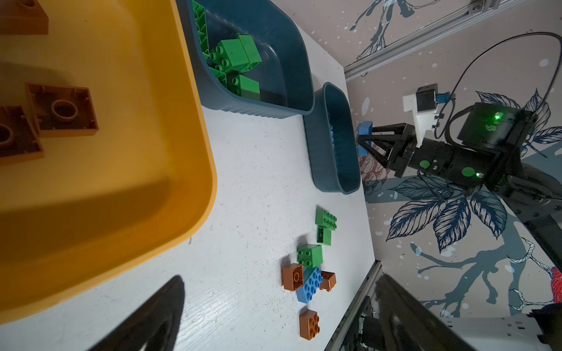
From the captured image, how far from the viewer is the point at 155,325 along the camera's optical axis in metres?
0.073

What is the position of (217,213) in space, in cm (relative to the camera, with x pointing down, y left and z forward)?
(5.1, 8.1, 25.8)

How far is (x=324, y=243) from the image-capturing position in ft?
1.445

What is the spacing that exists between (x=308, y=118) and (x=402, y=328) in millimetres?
413

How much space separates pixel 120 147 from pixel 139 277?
4.53 inches

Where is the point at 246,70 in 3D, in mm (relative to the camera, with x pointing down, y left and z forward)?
(-155, 55, 325)

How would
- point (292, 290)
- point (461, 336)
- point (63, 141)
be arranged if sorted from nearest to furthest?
point (63, 141) → point (292, 290) → point (461, 336)

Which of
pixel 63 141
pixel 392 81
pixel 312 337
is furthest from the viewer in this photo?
pixel 392 81

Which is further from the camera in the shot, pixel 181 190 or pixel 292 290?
pixel 292 290

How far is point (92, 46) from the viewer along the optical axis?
179 mm

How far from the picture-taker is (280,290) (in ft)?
1.082

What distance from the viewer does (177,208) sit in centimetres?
19.9

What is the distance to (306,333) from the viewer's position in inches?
13.65

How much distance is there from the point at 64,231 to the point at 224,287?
6.61 inches

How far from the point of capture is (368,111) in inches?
30.82

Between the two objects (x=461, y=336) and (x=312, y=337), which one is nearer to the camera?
(x=312, y=337)

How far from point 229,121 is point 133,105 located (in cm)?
12.0

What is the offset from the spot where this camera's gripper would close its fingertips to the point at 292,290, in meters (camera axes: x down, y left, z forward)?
(0.130, -0.021, 0.227)

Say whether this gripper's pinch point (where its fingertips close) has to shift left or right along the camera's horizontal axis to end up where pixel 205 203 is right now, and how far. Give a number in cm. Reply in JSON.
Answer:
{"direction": "left", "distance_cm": 6.7}

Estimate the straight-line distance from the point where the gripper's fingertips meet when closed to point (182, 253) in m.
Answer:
0.167

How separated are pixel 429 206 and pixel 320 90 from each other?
0.561m

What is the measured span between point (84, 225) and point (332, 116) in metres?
0.545

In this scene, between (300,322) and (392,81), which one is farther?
(392,81)

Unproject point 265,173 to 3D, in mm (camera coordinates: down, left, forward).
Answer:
(3, 25, 340)

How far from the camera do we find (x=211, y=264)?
0.242m

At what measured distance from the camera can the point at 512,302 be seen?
0.564 meters

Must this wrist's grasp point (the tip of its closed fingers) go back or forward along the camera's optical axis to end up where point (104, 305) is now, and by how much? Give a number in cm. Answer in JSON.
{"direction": "forward", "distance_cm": 7.1}
